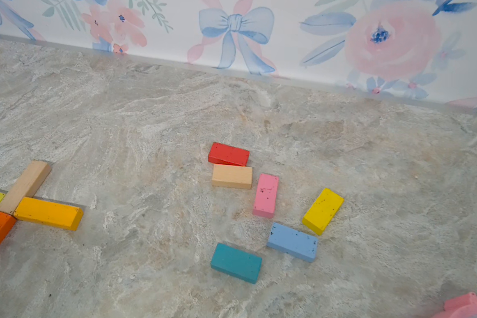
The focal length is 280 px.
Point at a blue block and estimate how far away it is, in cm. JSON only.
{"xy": [233, 261], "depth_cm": 34.9}
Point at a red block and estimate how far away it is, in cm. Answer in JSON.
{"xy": [225, 155], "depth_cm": 43.9}
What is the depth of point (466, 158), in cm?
44.3
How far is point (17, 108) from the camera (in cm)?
52.2
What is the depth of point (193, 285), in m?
0.348
